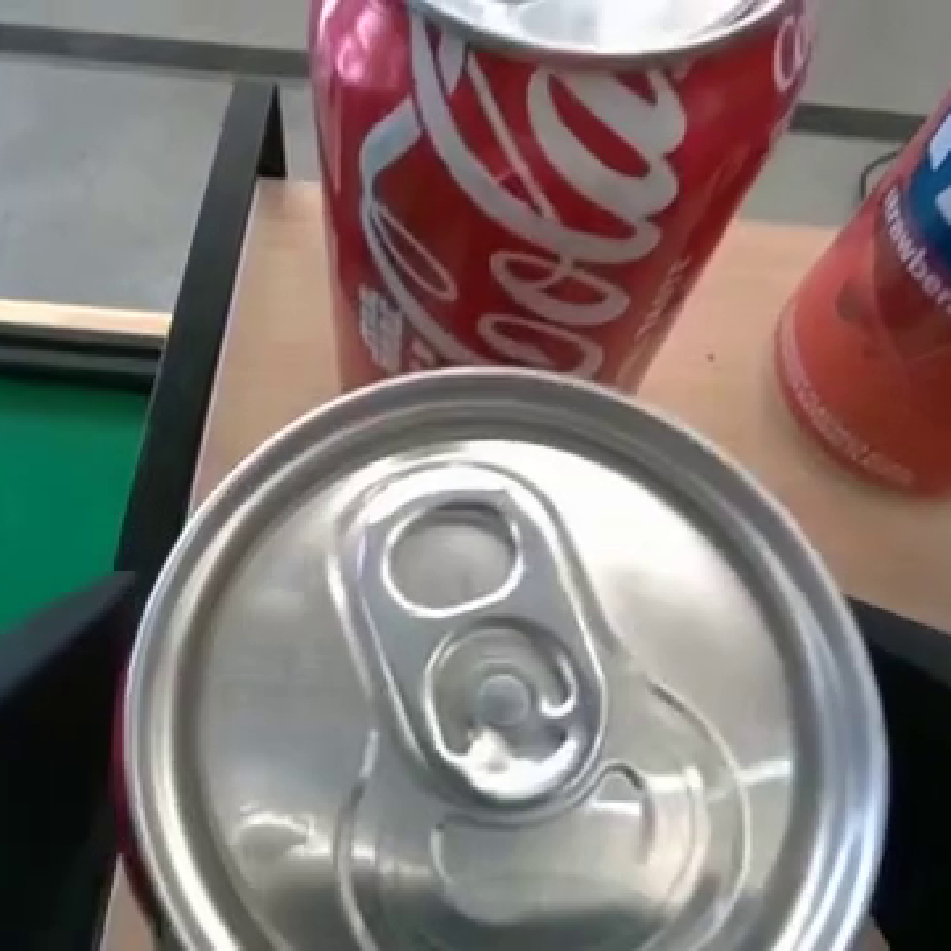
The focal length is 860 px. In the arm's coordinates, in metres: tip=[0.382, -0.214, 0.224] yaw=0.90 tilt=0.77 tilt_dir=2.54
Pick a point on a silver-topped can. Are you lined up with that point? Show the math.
Silver-topped can: at (487, 672)
Where the gripper would land, going straight down: (471, 620)
Gap right in the picture ≈ 0.000 m
Gap up in the picture ≈ -0.013 m
Picture right, in the arm's axes = (cos(yaw), sin(yaw)) = (cos(0.90), sin(0.90)) = (0.622, 0.783)
Picture up, in the arm's axes = (-sin(yaw), cos(yaw)) = (-0.783, 0.622)
Move = gap right × picture right + gap up × picture up = 0.000 × (0.622, 0.783) + (-0.013) × (-0.783, 0.622) = (0.010, -0.008) m
New position = tip + move = (0.382, -0.214) + (0.010, -0.008) = (0.392, -0.222) m
Distance to move = √(0.010² + (-0.008)²) = 0.013 m
Lined up (within 0.02 m)? 0.013 < 0.02, so yes
